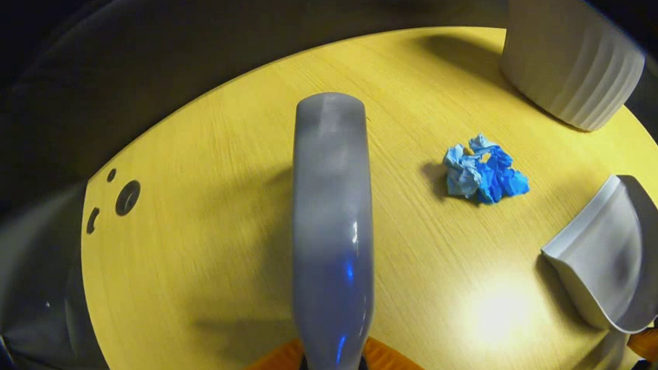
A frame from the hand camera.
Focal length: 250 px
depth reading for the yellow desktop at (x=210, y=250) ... 20.0 cm
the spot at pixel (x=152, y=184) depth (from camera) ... 25.6 cm
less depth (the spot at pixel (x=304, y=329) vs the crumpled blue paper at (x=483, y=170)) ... the spot at pixel (x=304, y=329)
